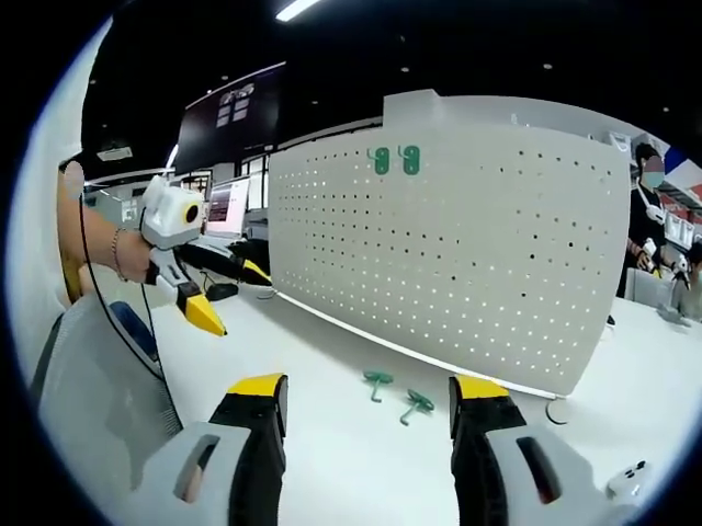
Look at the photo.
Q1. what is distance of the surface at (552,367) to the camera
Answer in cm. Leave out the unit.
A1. 23.1

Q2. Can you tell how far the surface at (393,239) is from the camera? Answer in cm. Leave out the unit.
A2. 35.6

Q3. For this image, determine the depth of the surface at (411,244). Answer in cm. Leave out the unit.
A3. 33.8

